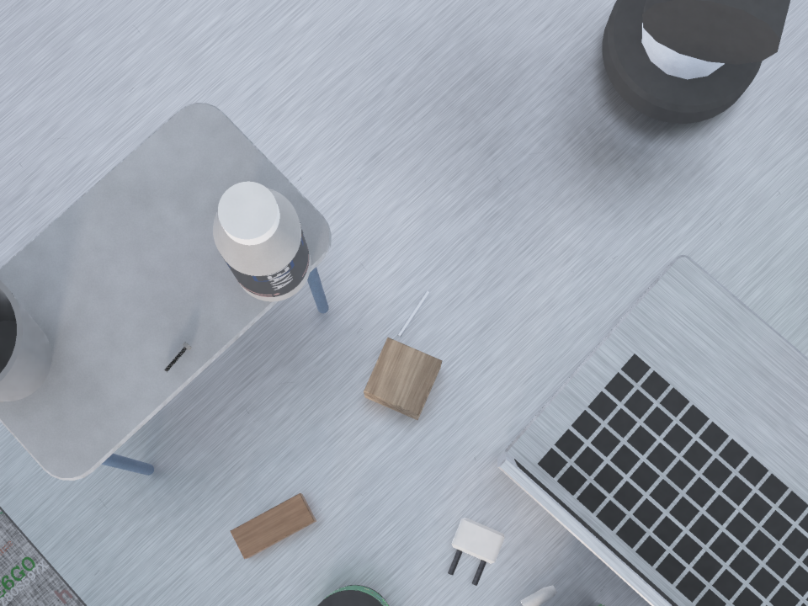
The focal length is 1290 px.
1. camera-to-point at <759, 67> minus camera-to-bottle at <262, 241>? Round it.
33 centimeters
2. What's the camera depth reading for the charger at <476, 544>? Round it.
94 centimeters
3. Say the depth of the point at <730, 397>. Round it.
96 centimeters
4. what's the real distance the block at <273, 526> to the point at <643, 188>
Round it.
38 centimeters
